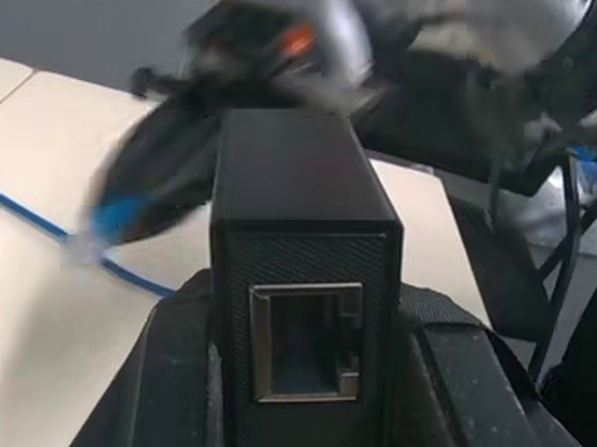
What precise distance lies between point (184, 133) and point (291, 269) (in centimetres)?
18.0

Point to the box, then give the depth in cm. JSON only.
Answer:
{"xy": [302, 237], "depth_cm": 7.4}

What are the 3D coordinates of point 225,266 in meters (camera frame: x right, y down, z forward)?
(-0.008, 0.004, 0.075)

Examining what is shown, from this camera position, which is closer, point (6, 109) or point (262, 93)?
point (262, 93)

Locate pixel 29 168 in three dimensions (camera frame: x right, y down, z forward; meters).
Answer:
(-0.180, -0.037, 0.466)

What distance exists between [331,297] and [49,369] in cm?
28.0

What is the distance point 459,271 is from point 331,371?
1.531 feet

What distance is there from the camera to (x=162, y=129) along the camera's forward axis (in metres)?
0.249

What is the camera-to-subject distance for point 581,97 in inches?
12.94

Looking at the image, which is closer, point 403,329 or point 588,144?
point 403,329

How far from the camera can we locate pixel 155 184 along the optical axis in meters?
0.235

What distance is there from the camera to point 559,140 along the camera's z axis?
0.349 m

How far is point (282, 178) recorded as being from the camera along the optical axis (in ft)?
0.283

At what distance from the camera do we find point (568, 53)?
317 mm

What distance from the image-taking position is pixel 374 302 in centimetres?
7.8

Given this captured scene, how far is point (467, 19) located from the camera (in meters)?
0.309

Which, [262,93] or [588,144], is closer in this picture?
[262,93]

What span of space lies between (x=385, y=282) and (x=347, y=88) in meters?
0.196
